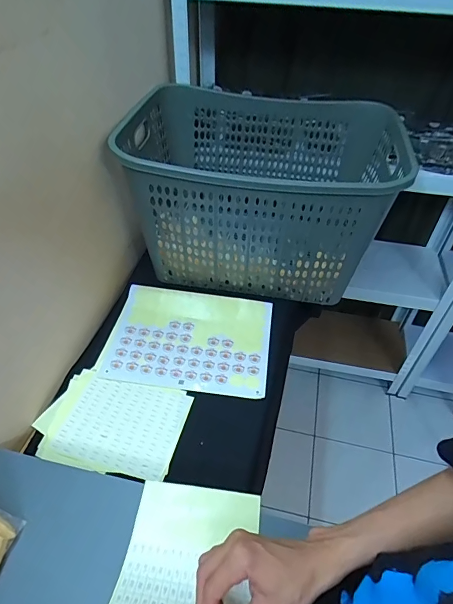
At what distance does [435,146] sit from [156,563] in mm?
1143

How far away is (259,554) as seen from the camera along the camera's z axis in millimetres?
394

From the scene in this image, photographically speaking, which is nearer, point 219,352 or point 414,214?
point 219,352

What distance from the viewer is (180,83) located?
1000 millimetres

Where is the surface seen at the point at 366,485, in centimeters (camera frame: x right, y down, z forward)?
(50.8, 66.7, 143.3)

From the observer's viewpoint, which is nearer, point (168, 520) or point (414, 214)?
point (168, 520)

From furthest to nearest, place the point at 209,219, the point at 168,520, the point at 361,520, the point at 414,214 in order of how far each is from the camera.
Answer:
the point at 414,214 > the point at 209,219 > the point at 168,520 > the point at 361,520

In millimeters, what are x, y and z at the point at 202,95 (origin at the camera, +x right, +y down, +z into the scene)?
(-61, -527, 1007)

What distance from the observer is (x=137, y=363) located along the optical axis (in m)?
0.789

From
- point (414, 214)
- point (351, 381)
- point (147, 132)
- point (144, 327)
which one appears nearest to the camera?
point (144, 327)

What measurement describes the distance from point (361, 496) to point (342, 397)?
1.409 feet

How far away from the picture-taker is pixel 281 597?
0.382 m

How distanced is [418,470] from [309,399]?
464mm

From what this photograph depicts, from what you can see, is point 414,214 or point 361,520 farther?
point 414,214

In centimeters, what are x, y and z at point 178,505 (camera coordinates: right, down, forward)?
(-6.6, 28.0, 54.2)

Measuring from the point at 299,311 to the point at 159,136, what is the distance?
0.616 m

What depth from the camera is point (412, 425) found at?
174.1 centimetres

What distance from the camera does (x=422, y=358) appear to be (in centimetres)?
150.1

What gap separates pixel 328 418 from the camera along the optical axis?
1.771 metres

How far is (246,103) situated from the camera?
1.008 m

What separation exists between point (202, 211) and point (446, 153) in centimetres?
71.2

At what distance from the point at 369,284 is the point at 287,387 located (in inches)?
22.95

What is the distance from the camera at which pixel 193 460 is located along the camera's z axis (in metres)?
0.665
